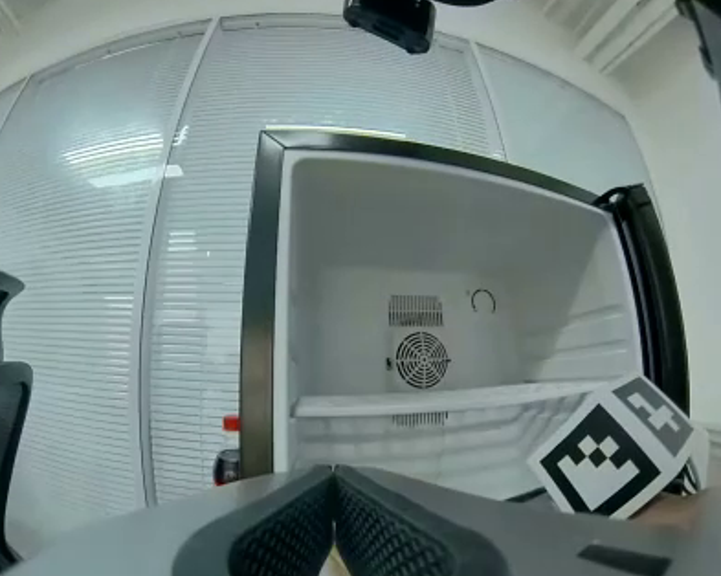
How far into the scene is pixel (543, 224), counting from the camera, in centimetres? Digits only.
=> 31.8
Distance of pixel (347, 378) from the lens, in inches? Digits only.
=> 14.3
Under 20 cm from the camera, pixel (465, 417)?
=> No
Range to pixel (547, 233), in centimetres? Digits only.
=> 33.9
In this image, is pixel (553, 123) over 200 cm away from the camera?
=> No
